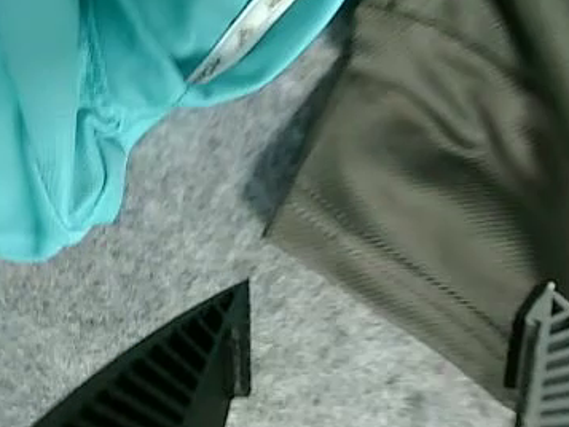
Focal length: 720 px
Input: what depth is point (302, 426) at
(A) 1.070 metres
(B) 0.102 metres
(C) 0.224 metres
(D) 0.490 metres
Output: C
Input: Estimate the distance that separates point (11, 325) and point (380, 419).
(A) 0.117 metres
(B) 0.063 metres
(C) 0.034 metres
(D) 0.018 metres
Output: A
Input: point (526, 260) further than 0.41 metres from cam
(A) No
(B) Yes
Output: A
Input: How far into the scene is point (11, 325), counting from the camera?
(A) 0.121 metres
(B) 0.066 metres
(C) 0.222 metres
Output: C
